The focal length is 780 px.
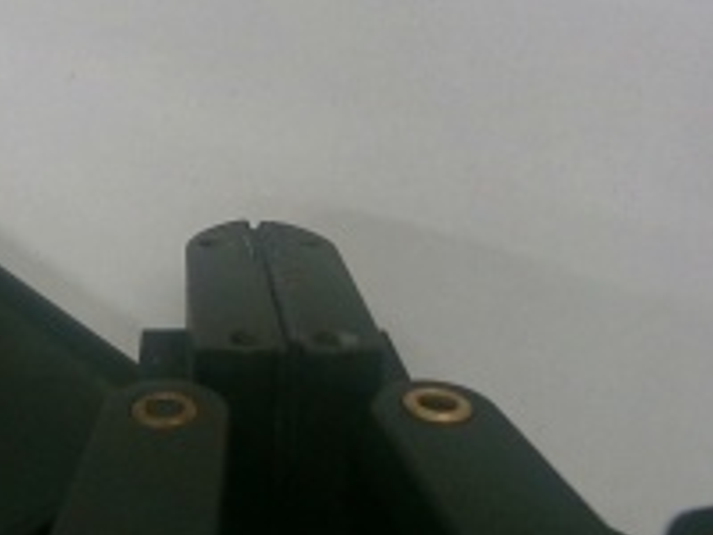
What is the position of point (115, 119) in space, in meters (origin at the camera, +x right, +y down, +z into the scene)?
(-0.039, -0.024, 0.123)

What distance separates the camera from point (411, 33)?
126 mm

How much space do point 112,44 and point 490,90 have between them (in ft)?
0.202

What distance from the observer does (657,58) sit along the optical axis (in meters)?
0.123

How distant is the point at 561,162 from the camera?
0.387 ft

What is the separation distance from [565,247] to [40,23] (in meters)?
0.094

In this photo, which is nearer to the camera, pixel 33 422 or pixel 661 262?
pixel 33 422

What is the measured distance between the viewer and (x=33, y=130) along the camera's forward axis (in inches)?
4.85

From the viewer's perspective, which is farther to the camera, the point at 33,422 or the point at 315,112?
the point at 315,112

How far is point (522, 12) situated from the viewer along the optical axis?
12.6cm

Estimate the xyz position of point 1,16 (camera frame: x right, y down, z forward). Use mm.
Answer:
(-63, -45, 131)

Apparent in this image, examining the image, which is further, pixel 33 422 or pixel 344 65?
pixel 344 65

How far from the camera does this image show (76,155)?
0.398 ft

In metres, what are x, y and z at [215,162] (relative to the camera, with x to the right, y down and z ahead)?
(-0.022, -0.016, 0.120)

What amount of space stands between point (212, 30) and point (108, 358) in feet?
0.197

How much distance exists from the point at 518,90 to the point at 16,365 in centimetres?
8.2

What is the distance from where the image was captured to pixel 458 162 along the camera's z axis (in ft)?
0.389

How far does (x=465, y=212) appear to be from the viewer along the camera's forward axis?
0.380 feet

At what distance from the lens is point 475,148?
119mm

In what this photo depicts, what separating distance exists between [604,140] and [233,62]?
0.057m
